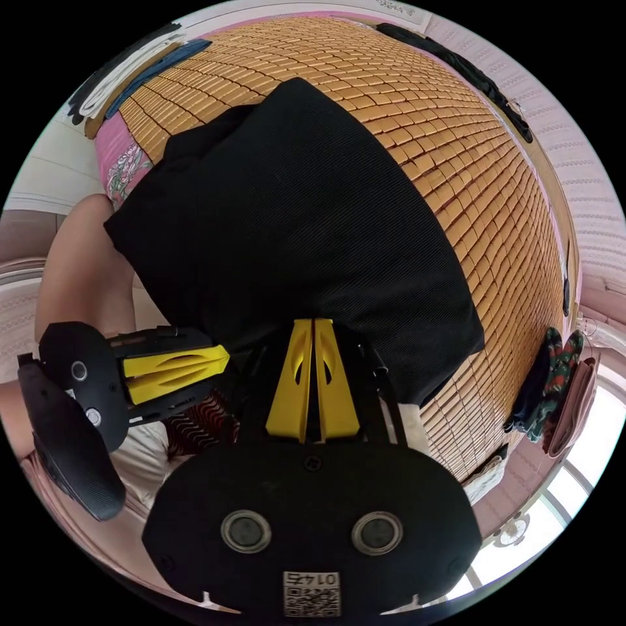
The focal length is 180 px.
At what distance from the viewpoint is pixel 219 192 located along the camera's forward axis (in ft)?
0.414

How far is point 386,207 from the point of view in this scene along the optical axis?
13.3cm

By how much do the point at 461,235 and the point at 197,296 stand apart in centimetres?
32.0

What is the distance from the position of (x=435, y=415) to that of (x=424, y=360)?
14.3 cm

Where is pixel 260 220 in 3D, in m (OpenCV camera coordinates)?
(-0.046, -0.083, 0.135)

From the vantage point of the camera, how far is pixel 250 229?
13.8 cm

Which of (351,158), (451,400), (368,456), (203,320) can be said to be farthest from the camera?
(451,400)

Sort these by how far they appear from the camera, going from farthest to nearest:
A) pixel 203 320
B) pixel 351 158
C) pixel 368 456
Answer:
pixel 203 320, pixel 351 158, pixel 368 456

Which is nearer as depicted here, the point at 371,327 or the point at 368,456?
the point at 368,456

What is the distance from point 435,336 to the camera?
17.1 cm

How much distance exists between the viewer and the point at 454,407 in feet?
0.771

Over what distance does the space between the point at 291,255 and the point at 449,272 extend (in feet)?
0.508

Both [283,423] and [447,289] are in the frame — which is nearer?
[283,423]

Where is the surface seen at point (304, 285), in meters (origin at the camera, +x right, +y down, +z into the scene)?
(-0.009, -0.029, 0.153)

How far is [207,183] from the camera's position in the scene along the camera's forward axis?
122mm

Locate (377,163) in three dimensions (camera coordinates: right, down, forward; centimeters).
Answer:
(5.5, -13.6, 12.0)

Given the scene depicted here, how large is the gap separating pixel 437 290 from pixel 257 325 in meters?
0.178

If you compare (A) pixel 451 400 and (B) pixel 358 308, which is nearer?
(B) pixel 358 308

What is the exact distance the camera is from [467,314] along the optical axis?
6.43 inches

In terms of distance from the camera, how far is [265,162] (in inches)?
4.56

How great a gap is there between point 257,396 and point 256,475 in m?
0.033

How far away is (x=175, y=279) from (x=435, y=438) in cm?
45.9

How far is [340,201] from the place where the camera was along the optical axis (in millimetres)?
132
